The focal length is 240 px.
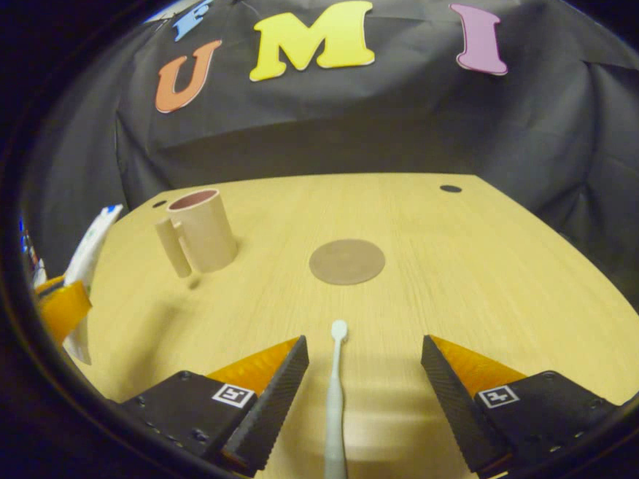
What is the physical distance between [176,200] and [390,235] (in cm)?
30.0

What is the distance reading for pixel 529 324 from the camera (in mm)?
136

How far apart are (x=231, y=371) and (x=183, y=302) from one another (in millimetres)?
180

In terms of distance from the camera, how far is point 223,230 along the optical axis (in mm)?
278

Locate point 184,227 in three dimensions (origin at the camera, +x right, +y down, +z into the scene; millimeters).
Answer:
(-160, -15, 242)

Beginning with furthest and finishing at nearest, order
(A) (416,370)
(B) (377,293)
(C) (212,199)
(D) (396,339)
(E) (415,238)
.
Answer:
(E) (415,238) > (C) (212,199) > (B) (377,293) > (D) (396,339) > (A) (416,370)

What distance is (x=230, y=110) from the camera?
0.543 m

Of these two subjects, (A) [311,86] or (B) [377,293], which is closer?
(B) [377,293]

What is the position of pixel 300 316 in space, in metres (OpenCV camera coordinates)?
(-0.020, 0.080, 0.206)

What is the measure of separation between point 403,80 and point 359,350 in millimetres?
638

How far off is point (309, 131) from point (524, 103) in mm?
617

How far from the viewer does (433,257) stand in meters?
0.254

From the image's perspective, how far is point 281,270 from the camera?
0.893 ft

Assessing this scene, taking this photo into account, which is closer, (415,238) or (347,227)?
(415,238)

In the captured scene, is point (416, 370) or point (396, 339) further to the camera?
point (396, 339)

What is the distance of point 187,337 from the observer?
18.8 cm

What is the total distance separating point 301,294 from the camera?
23.3cm

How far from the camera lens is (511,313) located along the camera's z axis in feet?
0.505

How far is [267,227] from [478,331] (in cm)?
33.4

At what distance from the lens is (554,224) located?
18.56 inches

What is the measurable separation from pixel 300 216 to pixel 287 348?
0.297 metres

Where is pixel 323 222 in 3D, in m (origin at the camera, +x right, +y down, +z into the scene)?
(0.006, -0.030, 0.369)

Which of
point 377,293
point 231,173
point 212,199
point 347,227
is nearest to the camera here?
point 377,293
